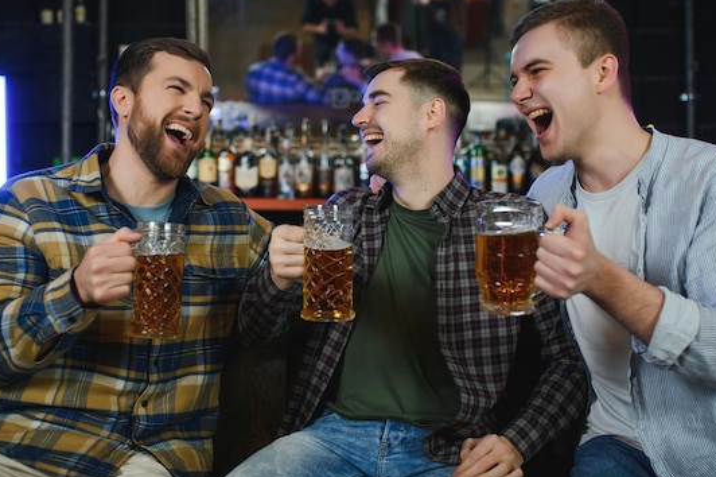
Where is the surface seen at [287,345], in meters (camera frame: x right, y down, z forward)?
(-0.19, 0.30, 2.07)

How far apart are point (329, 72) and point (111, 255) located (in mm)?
3348

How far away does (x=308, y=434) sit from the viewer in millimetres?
1792

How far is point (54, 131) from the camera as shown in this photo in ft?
15.9

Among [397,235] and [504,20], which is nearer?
[397,235]

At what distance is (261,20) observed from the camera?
4610 mm

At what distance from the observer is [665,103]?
15.6 feet

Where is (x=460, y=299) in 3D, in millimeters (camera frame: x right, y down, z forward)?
(254, 151, 1852)

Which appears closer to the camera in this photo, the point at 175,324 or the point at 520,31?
the point at 175,324

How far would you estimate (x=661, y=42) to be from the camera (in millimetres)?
4757

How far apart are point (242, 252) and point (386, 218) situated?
1.33 feet

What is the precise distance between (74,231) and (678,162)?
142 centimetres

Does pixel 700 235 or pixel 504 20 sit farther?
pixel 504 20

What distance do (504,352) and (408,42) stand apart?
10.3ft

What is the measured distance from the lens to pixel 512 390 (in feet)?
6.70

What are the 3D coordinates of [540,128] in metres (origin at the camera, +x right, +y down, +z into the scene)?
(0.48, -0.29, 1.97)

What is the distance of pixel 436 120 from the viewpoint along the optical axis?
90.3 inches

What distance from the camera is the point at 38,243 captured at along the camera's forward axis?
1.75m

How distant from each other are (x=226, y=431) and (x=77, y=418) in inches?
18.7

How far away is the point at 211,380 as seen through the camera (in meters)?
1.85

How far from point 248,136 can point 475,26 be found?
1547 millimetres

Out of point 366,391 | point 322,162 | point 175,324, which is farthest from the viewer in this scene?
point 322,162

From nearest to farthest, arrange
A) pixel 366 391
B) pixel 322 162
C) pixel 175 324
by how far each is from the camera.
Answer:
pixel 175 324 → pixel 366 391 → pixel 322 162
